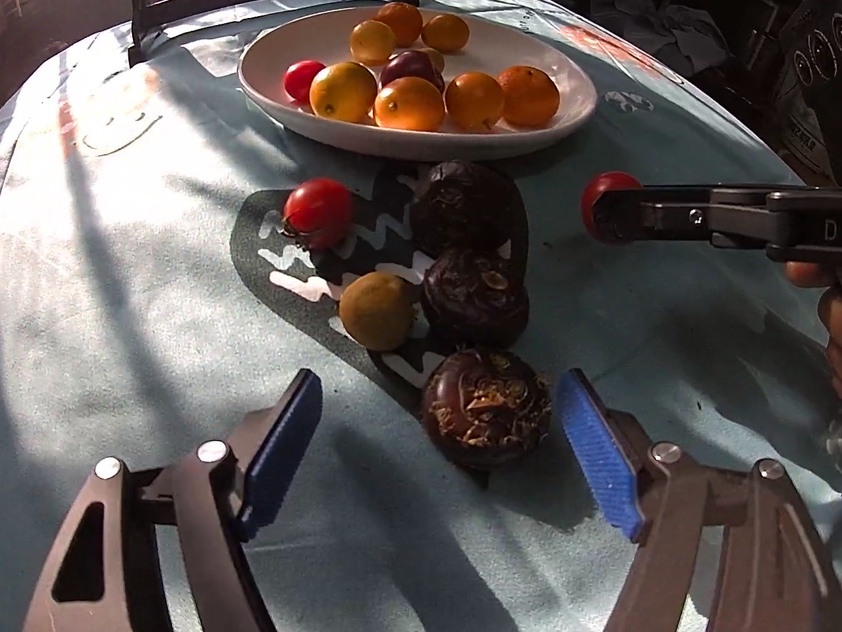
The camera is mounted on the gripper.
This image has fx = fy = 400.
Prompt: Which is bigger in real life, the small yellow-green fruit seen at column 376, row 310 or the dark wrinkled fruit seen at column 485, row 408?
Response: The dark wrinkled fruit

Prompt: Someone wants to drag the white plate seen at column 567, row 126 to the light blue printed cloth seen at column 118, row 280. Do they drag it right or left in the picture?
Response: Left

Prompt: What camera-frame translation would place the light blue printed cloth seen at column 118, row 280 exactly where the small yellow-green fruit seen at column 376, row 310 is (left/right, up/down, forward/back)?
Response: Right: 132 mm; down: 9 mm; back: 9 mm

